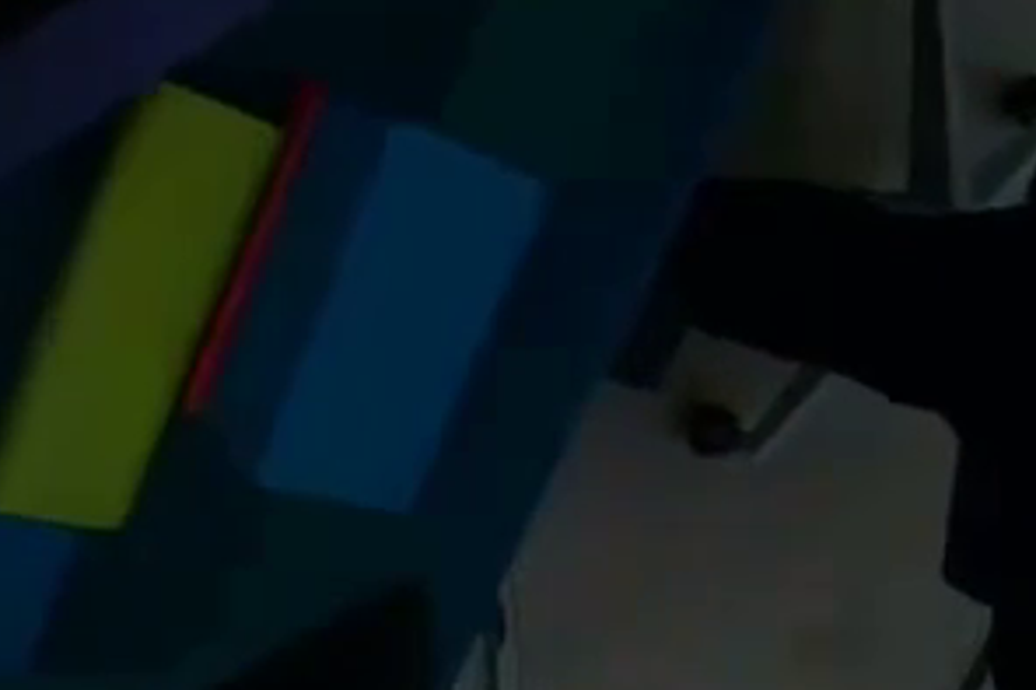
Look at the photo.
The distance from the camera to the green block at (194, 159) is 171 mm.
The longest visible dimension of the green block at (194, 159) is 72 mm.
